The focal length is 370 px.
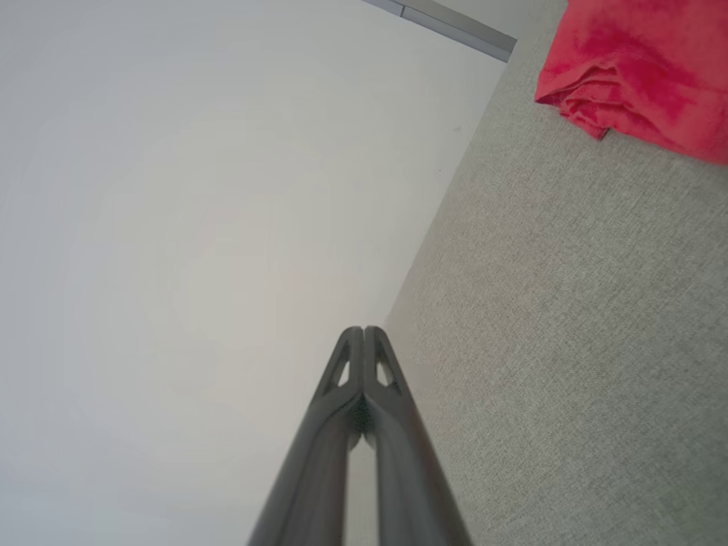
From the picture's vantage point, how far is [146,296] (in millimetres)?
549

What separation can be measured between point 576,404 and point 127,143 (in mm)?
557

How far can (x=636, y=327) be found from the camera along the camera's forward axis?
0.152 meters

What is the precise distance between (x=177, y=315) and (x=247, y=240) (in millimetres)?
160

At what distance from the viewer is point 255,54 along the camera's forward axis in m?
0.467

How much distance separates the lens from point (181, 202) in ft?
1.689

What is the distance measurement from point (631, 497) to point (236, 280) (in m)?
0.520

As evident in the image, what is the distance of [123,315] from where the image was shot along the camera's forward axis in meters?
0.554

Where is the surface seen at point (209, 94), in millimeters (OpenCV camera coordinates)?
(-198, -229, 476)

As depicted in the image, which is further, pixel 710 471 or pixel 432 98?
pixel 432 98

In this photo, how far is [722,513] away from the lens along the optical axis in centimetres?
11.2

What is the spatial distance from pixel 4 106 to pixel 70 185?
115 mm

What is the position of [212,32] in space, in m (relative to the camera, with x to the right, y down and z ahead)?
(-0.187, -0.298, 0.454)

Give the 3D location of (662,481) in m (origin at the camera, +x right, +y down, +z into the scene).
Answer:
(0.108, 0.075, 0.132)

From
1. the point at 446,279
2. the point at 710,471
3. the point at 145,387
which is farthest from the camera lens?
the point at 145,387

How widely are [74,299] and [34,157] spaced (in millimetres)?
201

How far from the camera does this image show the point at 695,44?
0.120 metres

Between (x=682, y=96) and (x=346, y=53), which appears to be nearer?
(x=682, y=96)

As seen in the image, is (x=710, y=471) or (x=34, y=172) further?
(x=34, y=172)

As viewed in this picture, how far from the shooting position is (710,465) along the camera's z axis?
11.9cm

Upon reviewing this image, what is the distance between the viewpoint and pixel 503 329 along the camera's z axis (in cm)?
23.3

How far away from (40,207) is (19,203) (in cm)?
2.6

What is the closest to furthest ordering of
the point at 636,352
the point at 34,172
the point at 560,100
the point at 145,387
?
the point at 636,352
the point at 560,100
the point at 34,172
the point at 145,387
